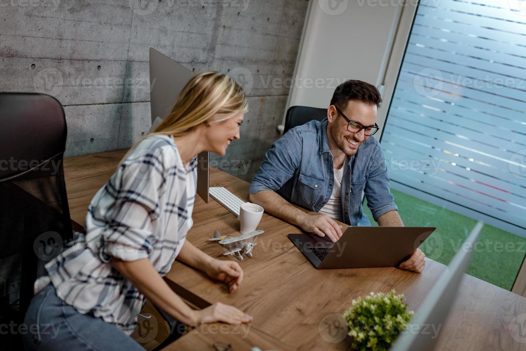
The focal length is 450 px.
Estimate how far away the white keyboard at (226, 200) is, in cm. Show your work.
Endpoints: (209, 187), (239, 211)
Real size ~ 16.0 cm
Size in pixels = sqrt((239 - 209)**2 + (211 - 187)**2) = 38 px
Depth = focal length * real size / size in pixels = 450 * 16.0 / 38 = 189.5 cm
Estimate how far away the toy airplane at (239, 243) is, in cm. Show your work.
Endpoints: (208, 240), (256, 240)
Real size ~ 15.8 cm
Size in pixels = 256 - 208 = 48 px
Depth = focal length * real size / size in pixels = 450 * 15.8 / 48 = 148.1 cm
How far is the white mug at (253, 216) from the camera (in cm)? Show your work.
Endpoints: (249, 202), (249, 232)
Real size ~ 10.8 cm
Size in pixels = 232 - 202 = 30 px
Depth = focal length * real size / size in pixels = 450 * 10.8 / 30 = 162.0 cm
